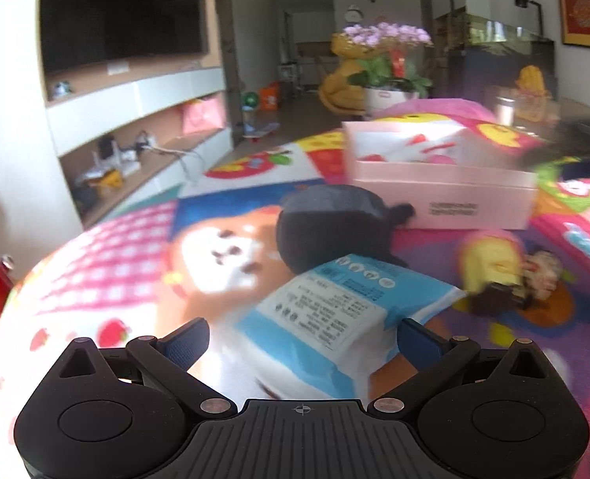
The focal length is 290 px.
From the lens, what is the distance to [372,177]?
0.247 metres

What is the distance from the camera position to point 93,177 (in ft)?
3.554

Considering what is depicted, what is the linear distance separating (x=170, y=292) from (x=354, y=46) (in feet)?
4.224

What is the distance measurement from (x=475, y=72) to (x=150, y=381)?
2.497 meters

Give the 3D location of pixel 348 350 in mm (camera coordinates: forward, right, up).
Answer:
(114, 22, -45)

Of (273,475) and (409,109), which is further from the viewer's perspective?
(409,109)

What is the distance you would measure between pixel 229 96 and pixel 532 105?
234.5 centimetres

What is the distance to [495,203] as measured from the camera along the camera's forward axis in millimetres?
251

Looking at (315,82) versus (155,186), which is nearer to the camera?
(155,186)

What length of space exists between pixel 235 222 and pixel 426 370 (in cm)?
26.6

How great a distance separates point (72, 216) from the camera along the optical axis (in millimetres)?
860

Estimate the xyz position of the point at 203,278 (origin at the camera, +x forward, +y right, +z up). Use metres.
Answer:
(0.238, -0.077, -0.032)

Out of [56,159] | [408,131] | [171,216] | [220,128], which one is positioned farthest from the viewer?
[220,128]

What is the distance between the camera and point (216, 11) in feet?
5.912

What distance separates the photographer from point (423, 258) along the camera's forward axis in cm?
23.8

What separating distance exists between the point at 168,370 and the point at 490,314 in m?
0.203

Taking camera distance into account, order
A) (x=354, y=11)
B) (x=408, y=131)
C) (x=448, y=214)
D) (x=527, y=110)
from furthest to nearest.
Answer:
1. (x=354, y=11)
2. (x=527, y=110)
3. (x=408, y=131)
4. (x=448, y=214)

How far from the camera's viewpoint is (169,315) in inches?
8.00

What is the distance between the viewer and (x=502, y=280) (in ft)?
0.489

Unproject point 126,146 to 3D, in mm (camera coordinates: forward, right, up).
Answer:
(1508, -1017, 564)

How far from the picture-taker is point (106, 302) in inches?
8.41

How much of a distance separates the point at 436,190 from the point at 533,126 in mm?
1802

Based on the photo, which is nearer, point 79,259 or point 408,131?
point 79,259
